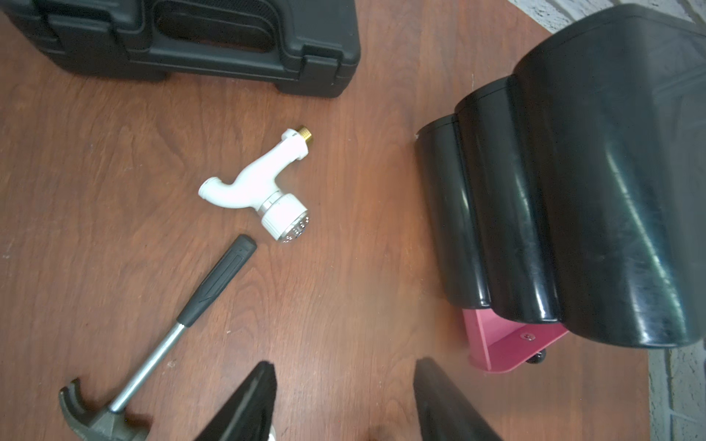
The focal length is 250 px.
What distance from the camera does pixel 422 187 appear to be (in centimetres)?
30.7

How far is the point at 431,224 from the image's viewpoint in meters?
0.31

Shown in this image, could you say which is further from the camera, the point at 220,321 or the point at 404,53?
the point at 404,53

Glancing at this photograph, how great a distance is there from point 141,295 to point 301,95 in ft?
0.72

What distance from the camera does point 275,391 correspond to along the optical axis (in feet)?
0.31

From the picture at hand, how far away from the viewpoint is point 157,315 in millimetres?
197

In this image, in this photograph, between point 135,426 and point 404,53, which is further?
point 404,53

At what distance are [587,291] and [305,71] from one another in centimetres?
26.0

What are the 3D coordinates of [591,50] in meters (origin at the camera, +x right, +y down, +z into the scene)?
(0.150, -0.101, 0.152)

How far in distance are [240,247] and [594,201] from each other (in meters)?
0.26

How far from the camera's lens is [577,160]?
16.1 cm

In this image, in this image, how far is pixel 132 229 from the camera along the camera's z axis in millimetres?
195

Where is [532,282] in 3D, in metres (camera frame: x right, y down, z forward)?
(0.151, 0.043, 0.201)

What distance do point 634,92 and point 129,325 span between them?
0.37 meters

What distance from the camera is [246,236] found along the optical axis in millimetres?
217

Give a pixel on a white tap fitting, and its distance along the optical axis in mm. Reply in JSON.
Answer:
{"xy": [264, 183], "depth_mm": 213}

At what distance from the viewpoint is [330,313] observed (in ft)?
0.82

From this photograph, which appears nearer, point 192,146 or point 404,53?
point 192,146
